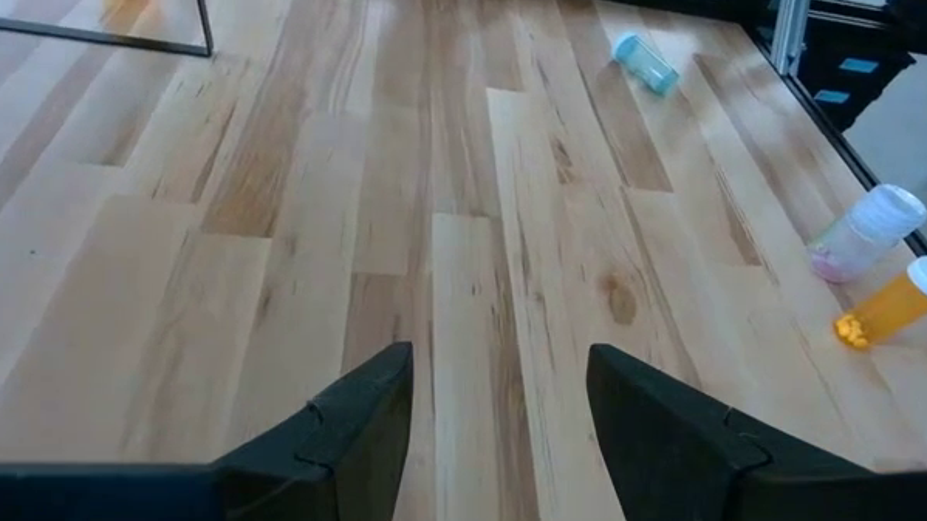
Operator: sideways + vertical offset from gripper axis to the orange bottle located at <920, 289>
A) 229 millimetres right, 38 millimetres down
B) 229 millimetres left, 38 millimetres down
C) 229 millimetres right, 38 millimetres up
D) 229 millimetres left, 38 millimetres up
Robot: A) 229 millimetres right, 38 millimetres down
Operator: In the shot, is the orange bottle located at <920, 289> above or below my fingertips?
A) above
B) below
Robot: A) above
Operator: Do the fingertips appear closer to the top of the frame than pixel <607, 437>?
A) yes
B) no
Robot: A) yes
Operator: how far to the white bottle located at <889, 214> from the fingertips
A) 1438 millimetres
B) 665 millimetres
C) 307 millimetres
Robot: C) 307 millimetres
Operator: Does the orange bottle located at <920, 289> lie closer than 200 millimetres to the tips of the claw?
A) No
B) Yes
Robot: A) No
